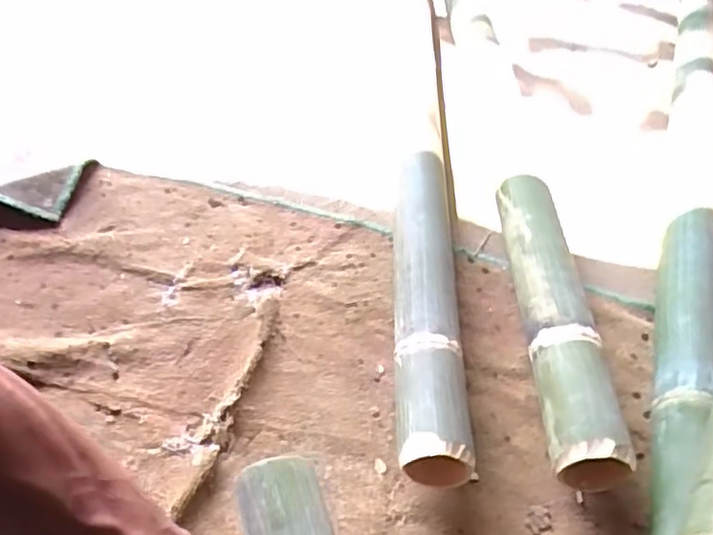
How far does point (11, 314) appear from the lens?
698mm

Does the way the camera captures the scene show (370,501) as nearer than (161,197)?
Yes

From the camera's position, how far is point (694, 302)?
2.282ft

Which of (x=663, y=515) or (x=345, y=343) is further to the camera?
(x=345, y=343)

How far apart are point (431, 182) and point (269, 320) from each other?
0.832 feet

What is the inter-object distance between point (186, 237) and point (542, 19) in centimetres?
83.0

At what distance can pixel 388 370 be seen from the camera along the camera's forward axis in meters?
0.686

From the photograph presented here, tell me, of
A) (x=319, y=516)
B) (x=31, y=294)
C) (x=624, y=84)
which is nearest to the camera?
(x=319, y=516)

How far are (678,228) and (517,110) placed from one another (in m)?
0.340

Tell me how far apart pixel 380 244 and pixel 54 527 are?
53.5 centimetres

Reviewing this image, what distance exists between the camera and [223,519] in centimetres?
57.0

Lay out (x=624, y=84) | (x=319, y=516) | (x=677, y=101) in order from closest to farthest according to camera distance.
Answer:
(x=319, y=516) < (x=677, y=101) < (x=624, y=84)

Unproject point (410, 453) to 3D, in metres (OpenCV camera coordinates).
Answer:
(0.046, 0.159, 0.552)

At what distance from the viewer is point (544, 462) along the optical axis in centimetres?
63.4

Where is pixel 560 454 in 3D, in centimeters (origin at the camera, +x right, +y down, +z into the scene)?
(17.6, 16.3, 56.9)

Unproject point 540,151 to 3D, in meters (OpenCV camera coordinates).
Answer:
(0.291, -0.184, 1.043)

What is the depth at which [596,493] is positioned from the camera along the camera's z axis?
60.9 cm

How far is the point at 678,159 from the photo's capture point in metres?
0.996

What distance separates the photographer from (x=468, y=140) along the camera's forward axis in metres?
1.063

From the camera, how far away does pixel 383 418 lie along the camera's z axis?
65.0cm

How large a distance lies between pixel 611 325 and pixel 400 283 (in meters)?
0.256

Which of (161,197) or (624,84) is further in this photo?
(624,84)

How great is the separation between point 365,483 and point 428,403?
10.2 centimetres
